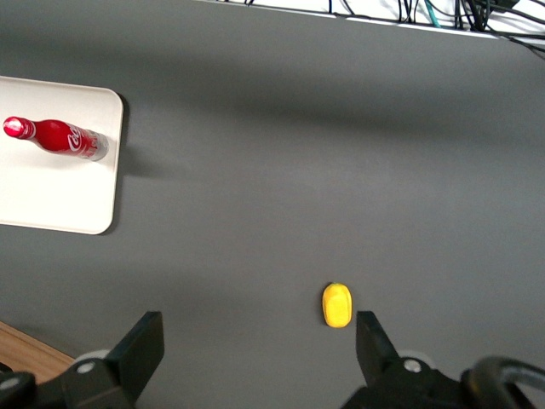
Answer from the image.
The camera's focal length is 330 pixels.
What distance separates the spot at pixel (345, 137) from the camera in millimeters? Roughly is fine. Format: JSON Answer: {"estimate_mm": 609}
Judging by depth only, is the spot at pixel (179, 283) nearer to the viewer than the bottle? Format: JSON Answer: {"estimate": false}
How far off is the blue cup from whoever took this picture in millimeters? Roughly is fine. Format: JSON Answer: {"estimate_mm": null}
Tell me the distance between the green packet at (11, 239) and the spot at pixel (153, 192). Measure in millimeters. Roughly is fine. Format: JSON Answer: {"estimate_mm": null}
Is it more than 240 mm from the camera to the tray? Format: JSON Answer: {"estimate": true}
